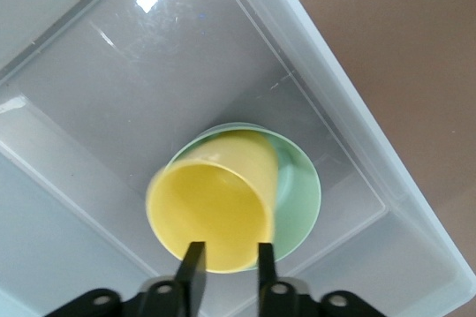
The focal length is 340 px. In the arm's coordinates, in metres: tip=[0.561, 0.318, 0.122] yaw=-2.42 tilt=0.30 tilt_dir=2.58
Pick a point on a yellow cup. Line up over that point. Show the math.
Yellow cup: at (213, 195)
Going straight down, the gripper lands at: (226, 156)
Gap right in the picture ≈ -0.011 m
Gap up in the picture ≈ -0.025 m
Picture right, in the arm's axes = (cos(yaw), sin(yaw)) = (cos(-2.42), sin(-2.42)) = (-0.751, -0.661)
Picture up, in the arm's axes = (-sin(yaw), cos(yaw)) = (0.661, -0.751)
Move = gap right × picture right + gap up × picture up = -0.011 × (-0.751, -0.661) + (-0.025) × (0.661, -0.751) = (-0.008, 0.026) m
New position = tip + move = (0.561, 0.318) + (-0.008, 0.026) = (0.553, 0.344) m
Distance to move = √((-0.008)² + 0.026²) = 0.027 m
Lined up before the move (within 0.02 m)? 0.027 ≥ 0.02, so no
